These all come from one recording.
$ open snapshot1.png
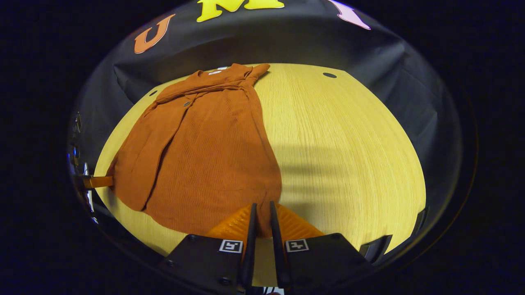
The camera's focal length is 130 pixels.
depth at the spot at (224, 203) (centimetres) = 14.8
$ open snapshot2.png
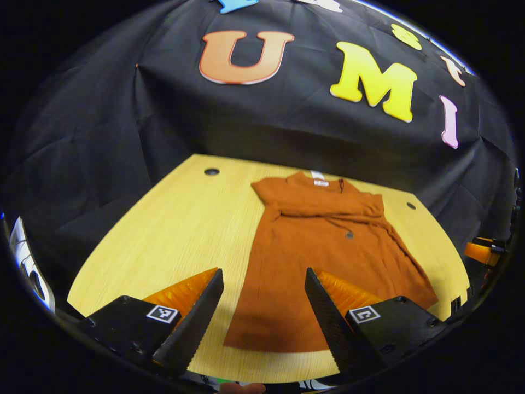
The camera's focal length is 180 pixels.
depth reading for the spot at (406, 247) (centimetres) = 32.5
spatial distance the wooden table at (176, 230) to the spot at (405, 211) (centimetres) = 75.6
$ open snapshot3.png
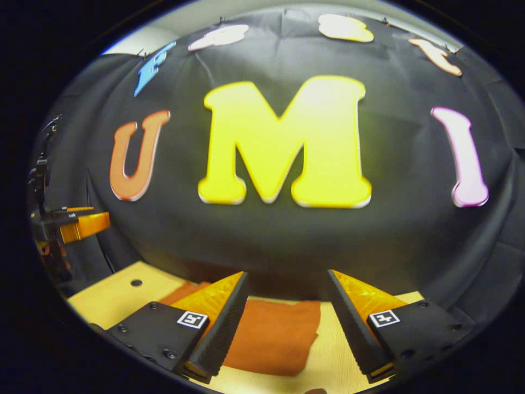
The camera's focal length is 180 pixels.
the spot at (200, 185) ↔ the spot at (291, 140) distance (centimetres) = 21.9
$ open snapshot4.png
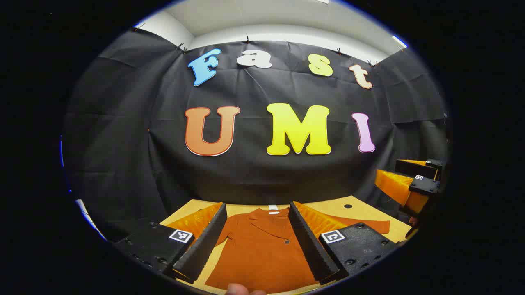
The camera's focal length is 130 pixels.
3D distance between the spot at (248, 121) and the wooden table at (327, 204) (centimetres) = 71.9
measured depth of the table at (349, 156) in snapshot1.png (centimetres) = 17.4
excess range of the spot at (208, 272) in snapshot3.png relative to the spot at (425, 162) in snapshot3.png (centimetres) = 20.2
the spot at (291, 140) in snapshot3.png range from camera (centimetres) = 30.3
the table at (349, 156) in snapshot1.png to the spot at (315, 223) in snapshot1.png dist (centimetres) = 12.4
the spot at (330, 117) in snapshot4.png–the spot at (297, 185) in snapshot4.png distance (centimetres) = 47.6
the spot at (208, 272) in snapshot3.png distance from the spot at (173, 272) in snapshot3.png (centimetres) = 20.4
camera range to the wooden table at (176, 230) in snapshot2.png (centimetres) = 33.1
